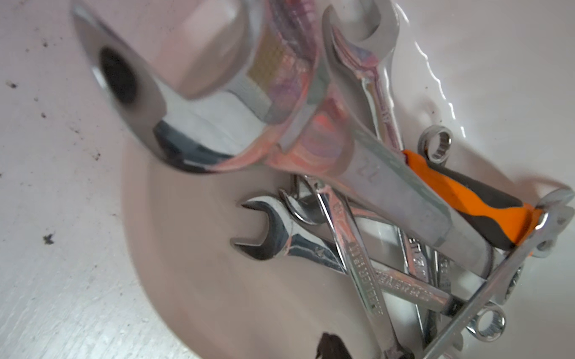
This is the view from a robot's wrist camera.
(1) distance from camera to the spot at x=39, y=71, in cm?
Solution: The camera is 10.0 centimetres from the spot at x=39, y=71.
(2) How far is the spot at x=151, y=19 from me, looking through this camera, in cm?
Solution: Estimated at 11.1 centimetres.
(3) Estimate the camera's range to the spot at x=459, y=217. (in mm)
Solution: It's 117 millimetres away.
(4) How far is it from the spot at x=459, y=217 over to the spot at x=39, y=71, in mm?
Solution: Approximately 167 millimetres.
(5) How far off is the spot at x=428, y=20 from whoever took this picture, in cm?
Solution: Approximately 13.4 centimetres.
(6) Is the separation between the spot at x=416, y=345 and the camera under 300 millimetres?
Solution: yes
